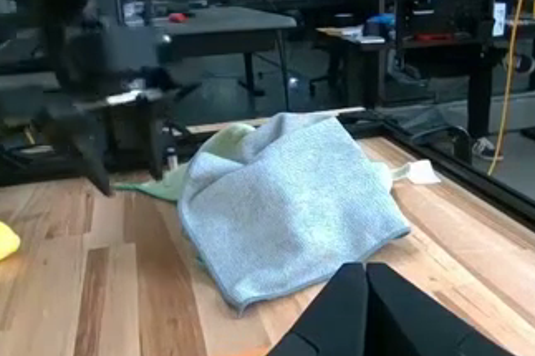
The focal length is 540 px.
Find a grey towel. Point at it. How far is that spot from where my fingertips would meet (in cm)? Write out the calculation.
Where the fingertips would meet: pixel (367, 286), depth ≈ 10.9 cm
Grey towel: pixel (287, 207), depth ≈ 45.3 cm
Ahead = object depth - fingertip depth = 45.3 - 10.9 = 34.4 cm
Right of the fingertips ≈ -3.4 cm
Down from the fingertips ≈ -0.8 cm
Total distance = √(ahead² + right² + down²) = √(34.4² + (-3.4)² + (-0.8)²) = 34.6 cm
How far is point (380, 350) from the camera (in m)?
0.086
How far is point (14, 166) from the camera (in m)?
0.700
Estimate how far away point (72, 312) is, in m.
0.427
